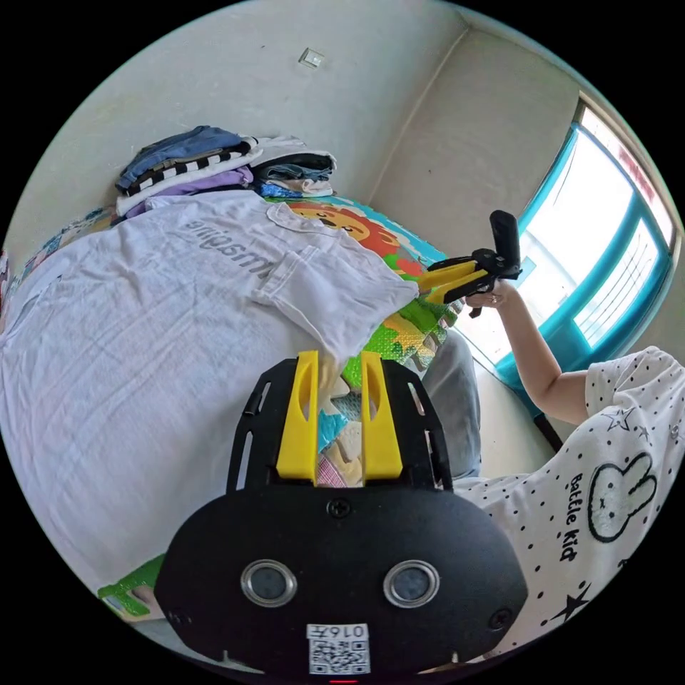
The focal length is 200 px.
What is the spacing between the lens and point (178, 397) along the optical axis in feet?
0.423

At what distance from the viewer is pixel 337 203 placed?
0.615 m

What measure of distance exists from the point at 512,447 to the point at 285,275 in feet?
6.512

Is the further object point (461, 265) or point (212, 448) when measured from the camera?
point (461, 265)

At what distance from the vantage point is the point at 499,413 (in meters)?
1.385

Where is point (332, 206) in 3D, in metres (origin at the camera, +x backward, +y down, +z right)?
(-0.575, -0.479, -0.041)

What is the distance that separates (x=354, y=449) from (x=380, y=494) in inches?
5.06

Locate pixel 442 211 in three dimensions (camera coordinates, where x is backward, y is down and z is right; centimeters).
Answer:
(-111.0, -96.0, 67.9)

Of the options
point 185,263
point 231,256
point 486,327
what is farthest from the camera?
point 486,327

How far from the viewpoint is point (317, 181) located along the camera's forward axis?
0.561 m

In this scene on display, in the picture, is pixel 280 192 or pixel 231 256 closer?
pixel 231 256

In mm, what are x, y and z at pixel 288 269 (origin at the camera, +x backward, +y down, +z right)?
(-243, -104, -73)

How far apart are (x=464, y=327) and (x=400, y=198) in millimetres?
1329

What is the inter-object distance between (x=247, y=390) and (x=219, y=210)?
0.413 m

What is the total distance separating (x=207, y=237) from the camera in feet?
0.866

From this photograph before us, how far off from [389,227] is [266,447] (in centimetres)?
72.1

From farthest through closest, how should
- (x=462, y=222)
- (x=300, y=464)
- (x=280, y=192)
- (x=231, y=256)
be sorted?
(x=462, y=222)
(x=280, y=192)
(x=231, y=256)
(x=300, y=464)

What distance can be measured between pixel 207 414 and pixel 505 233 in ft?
1.348

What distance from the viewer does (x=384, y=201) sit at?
1274 millimetres

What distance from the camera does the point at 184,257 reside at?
0.717 feet

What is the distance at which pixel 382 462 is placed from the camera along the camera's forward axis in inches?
2.49

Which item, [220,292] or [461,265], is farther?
[461,265]

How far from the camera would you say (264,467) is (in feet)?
0.198
